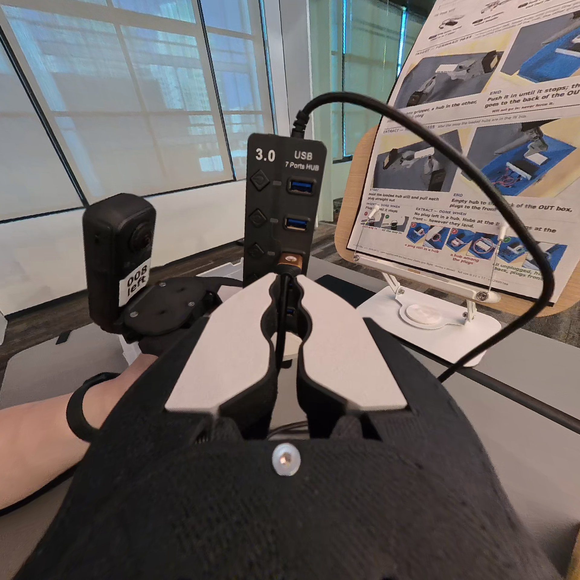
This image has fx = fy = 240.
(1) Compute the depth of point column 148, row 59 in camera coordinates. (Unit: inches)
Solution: 85.9 inches
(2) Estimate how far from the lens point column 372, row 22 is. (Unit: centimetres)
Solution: 362.7 centimetres
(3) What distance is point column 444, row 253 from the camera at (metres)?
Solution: 0.343 metres
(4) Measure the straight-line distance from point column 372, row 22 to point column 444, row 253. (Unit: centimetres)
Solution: 522.1 centimetres
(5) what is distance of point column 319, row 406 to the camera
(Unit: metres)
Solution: 0.071 metres
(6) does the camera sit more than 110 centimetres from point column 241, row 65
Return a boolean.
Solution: true
